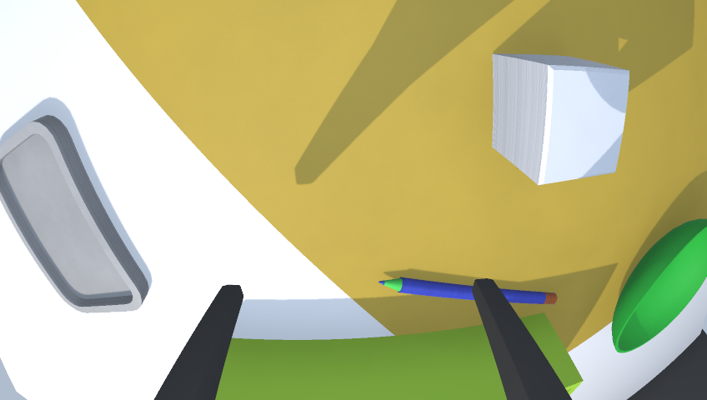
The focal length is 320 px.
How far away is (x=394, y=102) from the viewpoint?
4.74 inches

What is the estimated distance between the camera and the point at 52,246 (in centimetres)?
14.0

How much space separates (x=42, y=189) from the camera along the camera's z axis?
0.122m

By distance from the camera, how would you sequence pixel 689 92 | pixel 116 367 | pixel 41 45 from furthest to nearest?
pixel 116 367 → pixel 689 92 → pixel 41 45

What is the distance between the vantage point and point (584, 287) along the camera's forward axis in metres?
0.189

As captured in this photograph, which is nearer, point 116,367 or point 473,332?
point 473,332

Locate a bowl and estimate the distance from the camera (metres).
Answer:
(664, 290), 0.199 metres

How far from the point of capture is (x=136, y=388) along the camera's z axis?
232 mm

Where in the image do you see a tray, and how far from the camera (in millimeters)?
(63, 222), 133 millimeters

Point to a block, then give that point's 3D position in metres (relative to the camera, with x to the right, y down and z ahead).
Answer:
(558, 115), at (0.065, -0.027, 0.083)

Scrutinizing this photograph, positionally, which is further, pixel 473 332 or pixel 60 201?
pixel 473 332

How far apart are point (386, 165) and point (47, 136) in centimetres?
16.6

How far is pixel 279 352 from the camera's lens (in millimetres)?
178

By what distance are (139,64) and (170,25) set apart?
0.022 meters

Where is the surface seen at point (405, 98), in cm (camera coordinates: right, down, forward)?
(2.1, -4.0, 12.0)

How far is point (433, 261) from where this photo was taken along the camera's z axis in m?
0.161

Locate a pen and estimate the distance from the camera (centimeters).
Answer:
(463, 291), 16.5 centimeters

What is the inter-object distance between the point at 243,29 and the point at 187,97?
0.118ft

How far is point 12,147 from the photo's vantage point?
0.099 meters

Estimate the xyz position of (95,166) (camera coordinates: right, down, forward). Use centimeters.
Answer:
(-13.0, -1.7, 12.2)

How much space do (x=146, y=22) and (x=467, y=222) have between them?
17.2 centimetres
